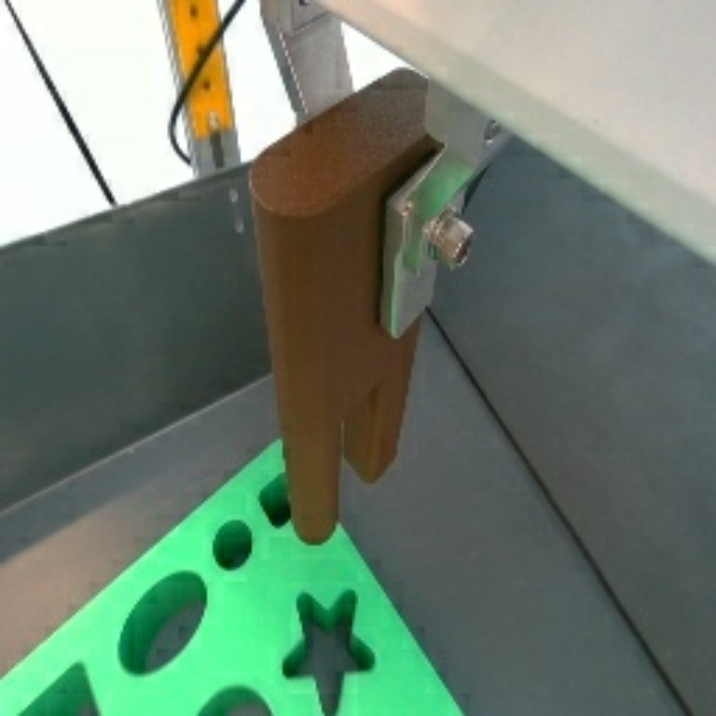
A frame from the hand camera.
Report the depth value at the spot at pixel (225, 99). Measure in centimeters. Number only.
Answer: 35.3
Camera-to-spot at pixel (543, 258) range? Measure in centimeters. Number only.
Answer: 39.2
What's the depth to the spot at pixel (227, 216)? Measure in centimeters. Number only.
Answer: 34.6
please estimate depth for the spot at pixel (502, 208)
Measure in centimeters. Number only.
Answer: 42.3
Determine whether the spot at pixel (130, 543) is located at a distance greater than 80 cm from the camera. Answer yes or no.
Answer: No
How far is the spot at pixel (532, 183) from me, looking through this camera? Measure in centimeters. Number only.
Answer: 40.5
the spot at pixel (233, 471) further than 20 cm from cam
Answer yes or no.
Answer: Yes
